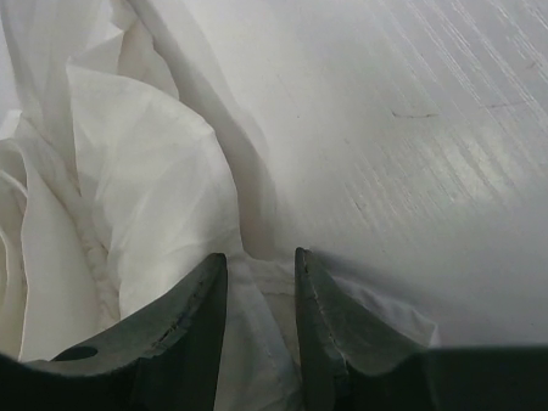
Measured from the camera, the spot at column 318, row 243 is 13.6 centimeters away.
Measured from the camera, the spot at column 272, row 364 is 14.8 centimeters away.
Measured from the camera, the spot at column 45, row 156 is 20.6 centimeters away.
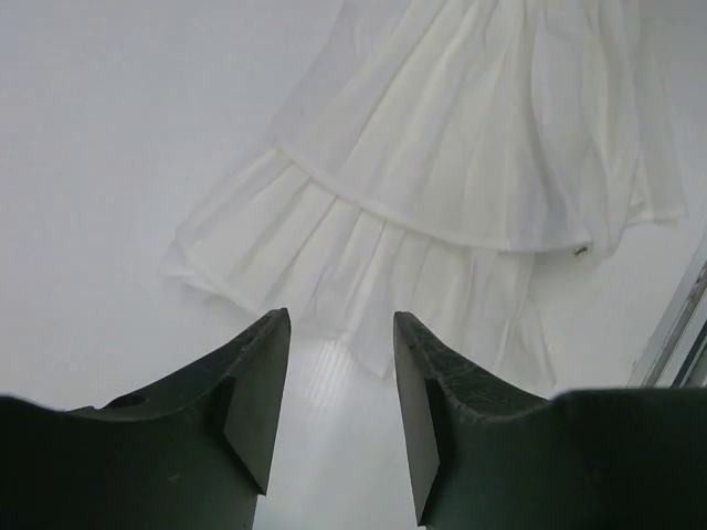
Measured from the camera, the spot at column 394, row 216 is 32.5 centimeters away.
Measured from the camera, the spot at column 686, row 328 is 30.5 centimeters away.
Measured from the camera, the spot at column 93, row 389 is 37.5 centimeters away.
